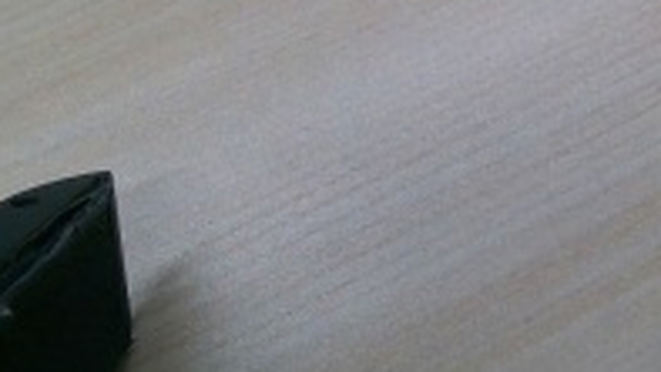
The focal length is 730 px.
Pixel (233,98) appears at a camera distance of one hundred eighteen millimetres.
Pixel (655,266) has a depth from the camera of ninety-nine millimetres.
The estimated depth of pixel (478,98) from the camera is one hundred thirteen millimetres.
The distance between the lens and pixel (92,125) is one hundred nineteen millimetres.
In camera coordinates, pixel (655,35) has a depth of one hundred fourteen millimetres.
